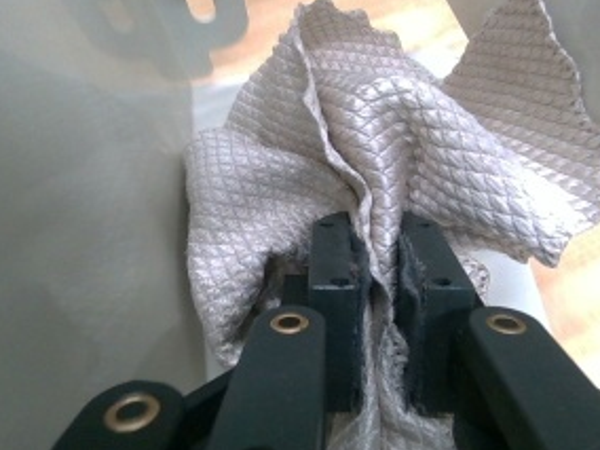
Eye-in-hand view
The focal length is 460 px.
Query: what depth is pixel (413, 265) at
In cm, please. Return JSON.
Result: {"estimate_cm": 8.3}
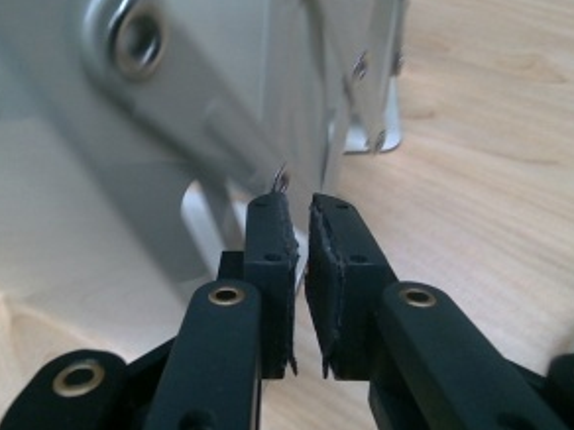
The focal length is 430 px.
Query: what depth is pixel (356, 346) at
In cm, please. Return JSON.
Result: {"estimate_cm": 7.9}
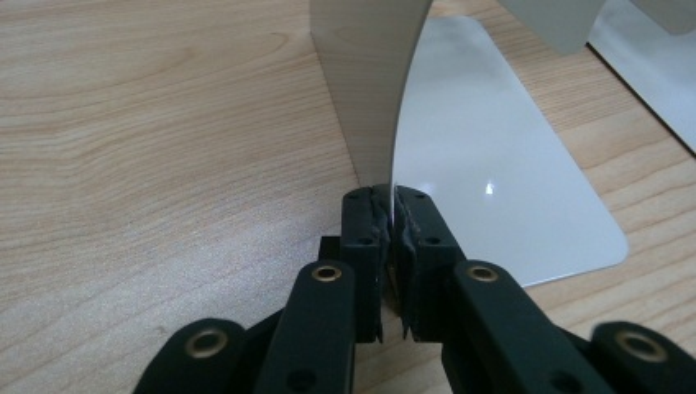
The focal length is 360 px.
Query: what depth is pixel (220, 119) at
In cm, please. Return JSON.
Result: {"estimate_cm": 13.6}
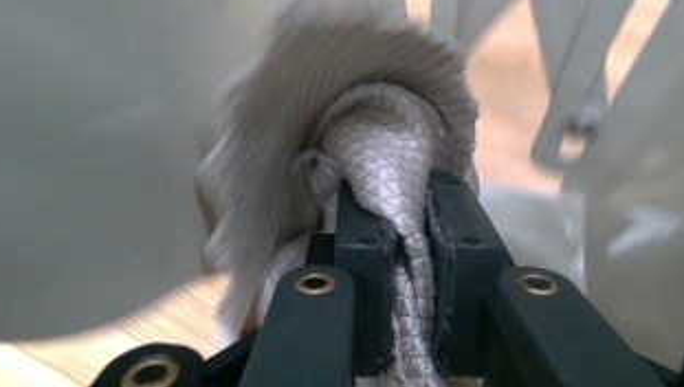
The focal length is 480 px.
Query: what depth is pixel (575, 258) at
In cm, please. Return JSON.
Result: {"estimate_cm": 15.1}
